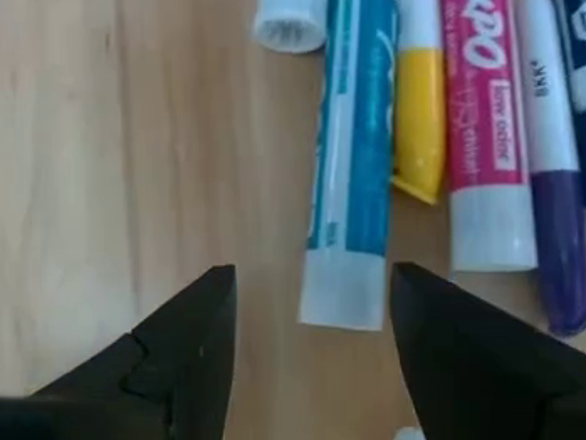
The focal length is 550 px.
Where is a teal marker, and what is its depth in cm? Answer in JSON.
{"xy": [350, 158], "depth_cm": 12.2}
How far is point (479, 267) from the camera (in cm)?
12.2
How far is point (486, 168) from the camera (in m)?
0.12
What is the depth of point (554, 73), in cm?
13.5
